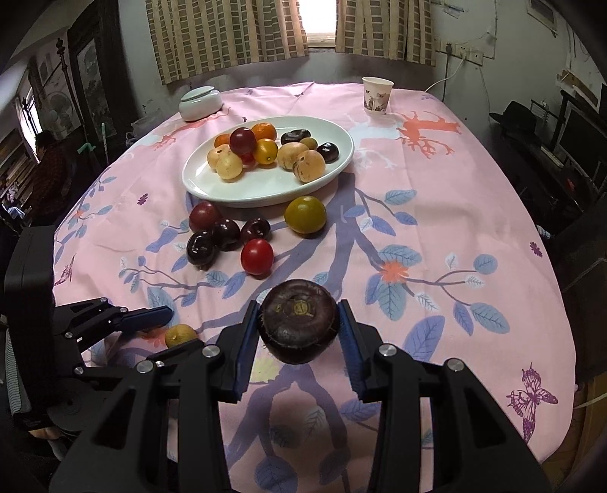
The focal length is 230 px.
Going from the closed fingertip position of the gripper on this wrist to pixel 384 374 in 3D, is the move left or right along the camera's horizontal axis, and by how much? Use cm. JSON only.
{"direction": "right", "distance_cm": 2.8}

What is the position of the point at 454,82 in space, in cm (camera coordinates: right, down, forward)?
(79.2, -85.6, 77.2)

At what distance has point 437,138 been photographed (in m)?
0.351

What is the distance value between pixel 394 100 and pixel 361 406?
0.680 m

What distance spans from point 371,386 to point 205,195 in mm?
254

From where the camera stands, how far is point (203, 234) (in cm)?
21.8

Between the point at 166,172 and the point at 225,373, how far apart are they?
42.6cm

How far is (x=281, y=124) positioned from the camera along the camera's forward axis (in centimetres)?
39.3

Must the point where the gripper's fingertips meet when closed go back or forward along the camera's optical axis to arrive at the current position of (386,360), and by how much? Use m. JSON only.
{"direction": "back", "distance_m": 0.059}

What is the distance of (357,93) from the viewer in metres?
0.557

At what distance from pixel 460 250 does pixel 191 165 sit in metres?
0.386

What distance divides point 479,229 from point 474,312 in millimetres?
114

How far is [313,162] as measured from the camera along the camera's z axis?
0.267 meters

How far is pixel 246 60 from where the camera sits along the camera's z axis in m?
0.898

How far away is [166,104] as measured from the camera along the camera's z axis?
1.204 metres

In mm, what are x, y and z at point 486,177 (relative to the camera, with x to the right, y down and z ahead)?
(297, -112, 273)

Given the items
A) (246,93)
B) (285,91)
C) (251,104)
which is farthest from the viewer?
(246,93)

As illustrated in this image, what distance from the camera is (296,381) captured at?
0.151 m

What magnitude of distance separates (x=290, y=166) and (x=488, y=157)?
38.8 centimetres

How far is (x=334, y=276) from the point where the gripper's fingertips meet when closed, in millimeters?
86

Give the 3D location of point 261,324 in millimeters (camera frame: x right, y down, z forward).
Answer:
(-19, 37, 108)

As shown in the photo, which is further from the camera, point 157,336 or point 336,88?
point 336,88

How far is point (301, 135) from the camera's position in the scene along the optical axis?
33.9 cm

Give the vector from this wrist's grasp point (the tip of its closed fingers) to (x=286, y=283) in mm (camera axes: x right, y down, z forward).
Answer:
(-8, -18, -11)

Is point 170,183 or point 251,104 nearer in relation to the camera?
point 170,183

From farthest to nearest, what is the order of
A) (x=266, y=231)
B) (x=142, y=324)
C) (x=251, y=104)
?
(x=251, y=104) > (x=266, y=231) > (x=142, y=324)

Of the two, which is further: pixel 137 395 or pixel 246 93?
pixel 246 93
